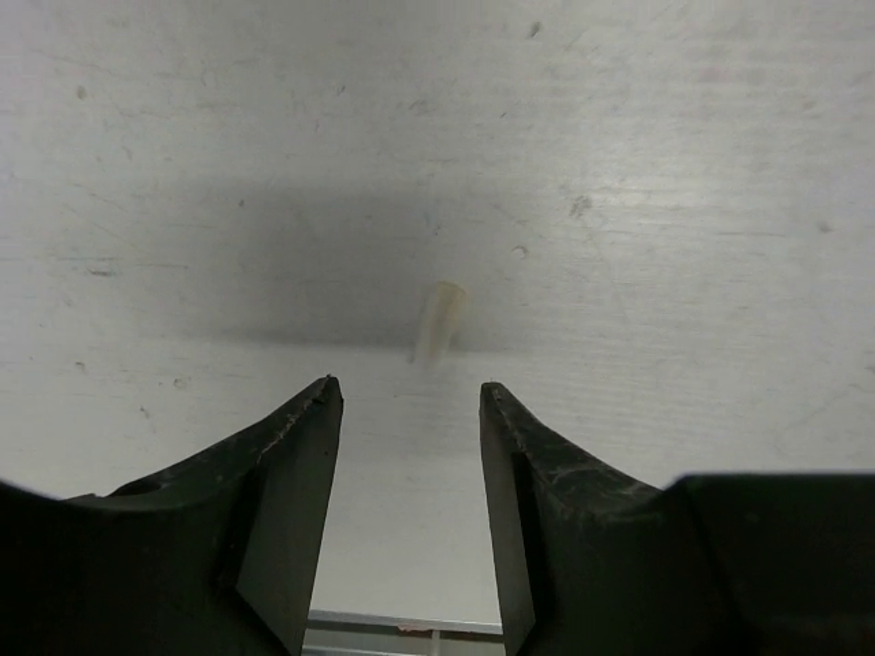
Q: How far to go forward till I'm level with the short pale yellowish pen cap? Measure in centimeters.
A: 2.7 cm
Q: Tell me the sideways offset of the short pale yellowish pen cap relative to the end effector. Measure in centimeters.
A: right by 0.9 cm
